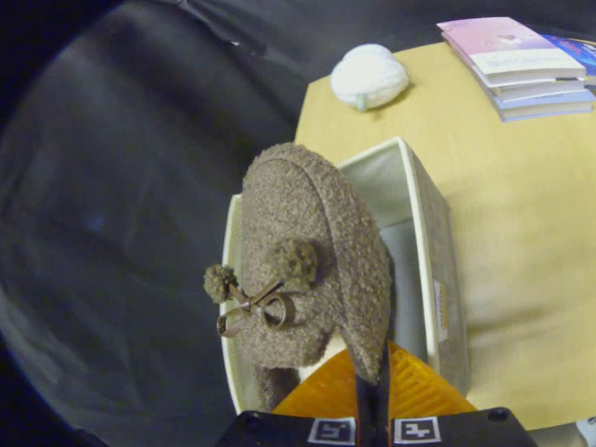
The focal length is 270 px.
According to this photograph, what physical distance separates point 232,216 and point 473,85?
44.6 cm

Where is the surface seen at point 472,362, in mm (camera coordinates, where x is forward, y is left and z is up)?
(212, -186, -182)

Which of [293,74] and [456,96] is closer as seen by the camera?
[456,96]

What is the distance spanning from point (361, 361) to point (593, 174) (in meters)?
0.367

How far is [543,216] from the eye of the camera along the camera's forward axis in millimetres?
208

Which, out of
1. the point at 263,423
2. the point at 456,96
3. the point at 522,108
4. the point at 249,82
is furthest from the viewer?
the point at 249,82

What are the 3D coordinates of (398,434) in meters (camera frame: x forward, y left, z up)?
(0.048, -0.022, -0.069)

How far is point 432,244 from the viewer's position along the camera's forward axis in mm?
156

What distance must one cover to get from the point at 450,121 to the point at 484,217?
0.194 m

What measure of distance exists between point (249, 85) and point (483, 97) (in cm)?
58.7

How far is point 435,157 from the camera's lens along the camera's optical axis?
33.4cm

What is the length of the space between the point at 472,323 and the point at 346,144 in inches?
15.58

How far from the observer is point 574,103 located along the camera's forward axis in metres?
0.176

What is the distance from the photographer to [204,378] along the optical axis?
0.403 metres

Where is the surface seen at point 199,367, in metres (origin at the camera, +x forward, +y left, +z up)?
(0.406, 0.208, -0.289)

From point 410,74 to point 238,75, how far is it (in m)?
0.446

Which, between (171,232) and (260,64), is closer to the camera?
(171,232)

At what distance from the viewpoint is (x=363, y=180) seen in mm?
229

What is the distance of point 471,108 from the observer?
31.7 cm

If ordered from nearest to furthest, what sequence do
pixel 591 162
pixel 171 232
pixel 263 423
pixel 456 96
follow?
pixel 263 423, pixel 591 162, pixel 456 96, pixel 171 232

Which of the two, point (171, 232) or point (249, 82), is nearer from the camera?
point (171, 232)

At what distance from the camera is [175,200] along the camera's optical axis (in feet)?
1.548

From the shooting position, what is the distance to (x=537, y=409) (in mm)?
129
